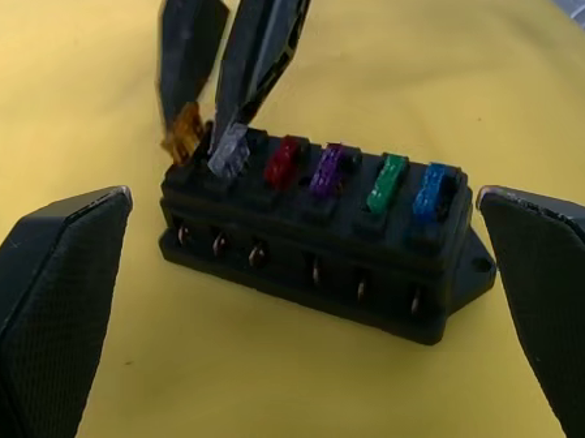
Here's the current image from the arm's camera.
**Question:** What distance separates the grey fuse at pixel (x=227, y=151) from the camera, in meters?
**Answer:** Roughly 0.159 meters from the viewpoint.

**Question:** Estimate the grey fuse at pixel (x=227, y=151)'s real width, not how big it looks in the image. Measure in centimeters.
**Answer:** 1.0 centimeters wide.

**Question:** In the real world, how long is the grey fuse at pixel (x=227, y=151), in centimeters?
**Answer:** 1.8 centimeters.

